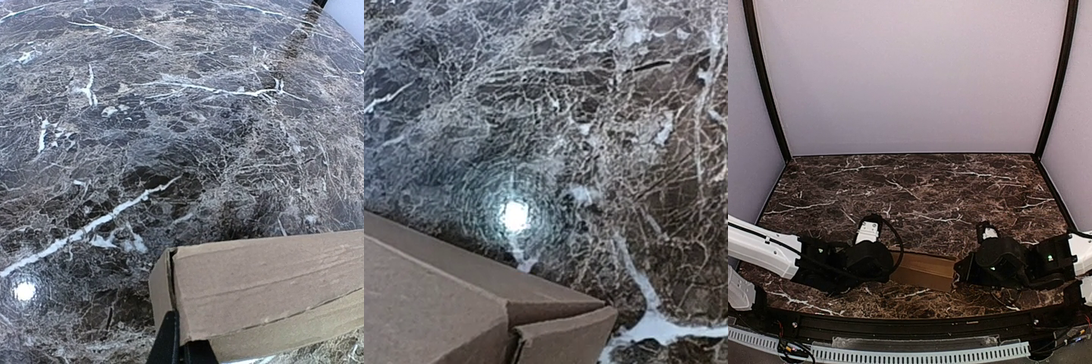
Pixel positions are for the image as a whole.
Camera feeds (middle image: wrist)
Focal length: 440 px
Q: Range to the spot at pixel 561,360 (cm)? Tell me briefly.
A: Roughly 13.4 centimetres from the viewpoint.
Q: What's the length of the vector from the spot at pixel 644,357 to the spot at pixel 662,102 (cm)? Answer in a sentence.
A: That's roughly 10.9 centimetres.
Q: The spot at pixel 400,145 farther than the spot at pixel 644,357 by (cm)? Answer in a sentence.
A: The spot at pixel 400,145 sits 8.0 centimetres further back.
